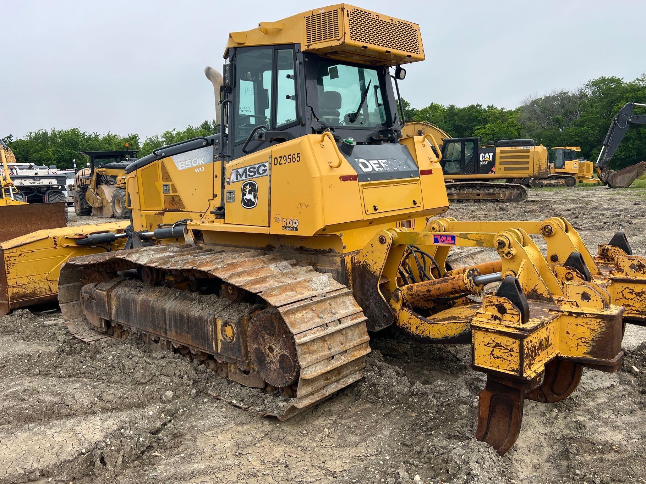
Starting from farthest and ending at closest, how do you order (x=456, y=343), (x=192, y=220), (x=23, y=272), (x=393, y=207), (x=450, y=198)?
(x=450, y=198) → (x=23, y=272) → (x=192, y=220) → (x=393, y=207) → (x=456, y=343)

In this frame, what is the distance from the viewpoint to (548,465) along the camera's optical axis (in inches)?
125

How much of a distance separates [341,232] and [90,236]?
4454mm

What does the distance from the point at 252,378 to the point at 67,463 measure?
1.44 m

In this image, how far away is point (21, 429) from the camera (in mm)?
3900

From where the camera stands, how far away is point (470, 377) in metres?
4.43

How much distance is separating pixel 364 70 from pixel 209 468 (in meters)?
3.59

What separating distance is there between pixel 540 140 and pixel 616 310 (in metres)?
49.6

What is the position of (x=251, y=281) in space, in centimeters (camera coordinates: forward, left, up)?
(393, 54, -29)

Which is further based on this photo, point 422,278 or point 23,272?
point 23,272

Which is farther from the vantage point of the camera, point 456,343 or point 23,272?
point 23,272

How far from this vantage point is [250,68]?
4.80m

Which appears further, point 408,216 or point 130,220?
point 130,220

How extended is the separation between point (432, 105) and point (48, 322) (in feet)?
182

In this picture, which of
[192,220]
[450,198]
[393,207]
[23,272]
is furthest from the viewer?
[450,198]

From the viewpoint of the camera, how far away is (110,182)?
66.2ft

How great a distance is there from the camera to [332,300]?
389 cm

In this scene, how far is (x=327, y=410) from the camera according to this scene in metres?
4.00

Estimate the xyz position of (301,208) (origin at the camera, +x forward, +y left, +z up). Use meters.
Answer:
(4.04, 0.16, 0.26)

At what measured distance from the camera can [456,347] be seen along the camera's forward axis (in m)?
5.22

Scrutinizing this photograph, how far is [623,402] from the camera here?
393cm

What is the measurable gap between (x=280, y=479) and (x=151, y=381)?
6.12ft

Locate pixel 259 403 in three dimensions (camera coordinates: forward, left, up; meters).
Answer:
(4.09, 0.49, -1.26)
